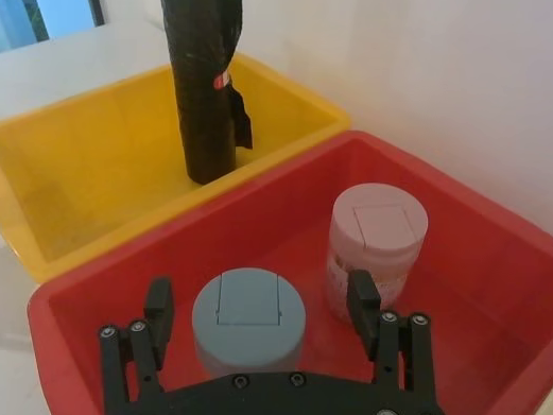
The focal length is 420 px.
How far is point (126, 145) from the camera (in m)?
0.378
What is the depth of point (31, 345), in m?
0.256
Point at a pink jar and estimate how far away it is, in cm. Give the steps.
Location: (379, 221)
Opposite edges: (329, 248), (416, 256)
Span in pixels = √((416 - 329)² + (256 - 248)²) = 87 px
Physical span ≈ 4.3 cm
Distance from the camera = focal length × physical span / span in pixels = 420 × 4.3 / 87 = 20.8 cm
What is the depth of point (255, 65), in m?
0.371
